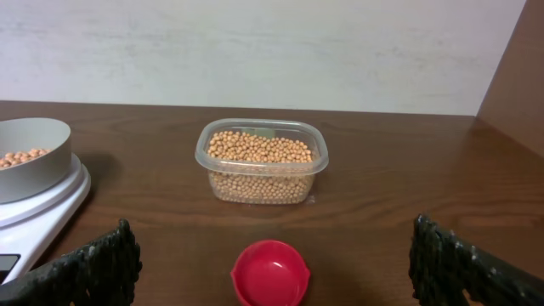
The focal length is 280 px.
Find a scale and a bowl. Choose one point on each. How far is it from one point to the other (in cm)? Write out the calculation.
Scale: pixel (35, 217), depth ≈ 28.6 cm
Bowl: pixel (270, 272), depth ≈ 25.2 cm
Offset across the image ≈ 25.0 cm
Depth offset = 28.6 - 25.2 = 3.4 cm
Straight-line distance = √(offset across the image² + depth offset²) = √(25.0² + 3.4²) = 25.2 cm
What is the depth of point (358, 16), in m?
0.537
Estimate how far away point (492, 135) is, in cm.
56.6
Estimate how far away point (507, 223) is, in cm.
34.8
